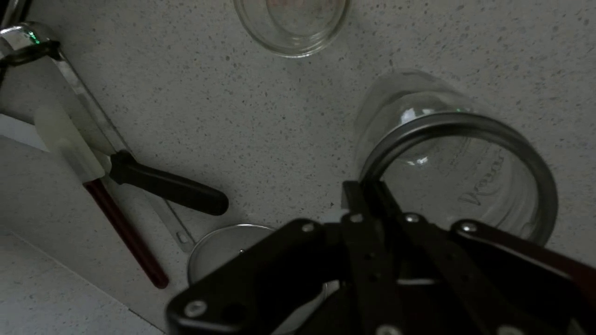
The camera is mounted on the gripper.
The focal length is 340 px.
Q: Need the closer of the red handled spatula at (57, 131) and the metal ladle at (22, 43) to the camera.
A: the metal ladle
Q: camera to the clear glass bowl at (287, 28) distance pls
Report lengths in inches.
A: 12 inches
